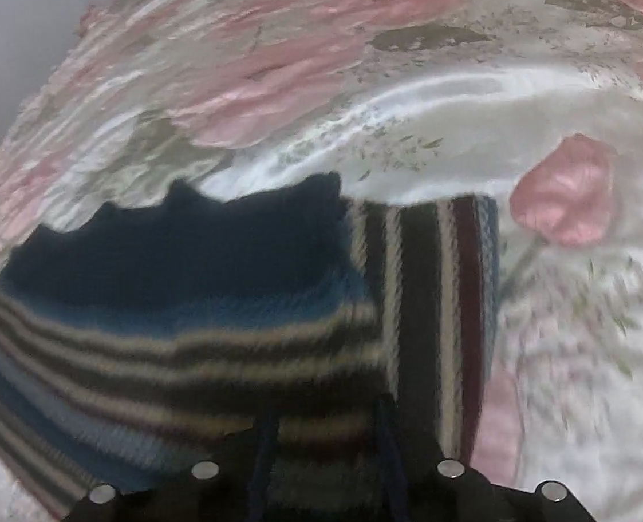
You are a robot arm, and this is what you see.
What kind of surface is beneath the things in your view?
A shiny floral bedspread
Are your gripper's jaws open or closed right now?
Open
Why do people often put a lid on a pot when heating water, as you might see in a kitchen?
A lid traps the heat, so the water boils faster.
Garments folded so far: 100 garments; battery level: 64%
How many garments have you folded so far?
You said it yourself in the log: 100 garments have been folded so far.
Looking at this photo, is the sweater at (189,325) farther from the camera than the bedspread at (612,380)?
yes
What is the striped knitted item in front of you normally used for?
Wearing to keep warm
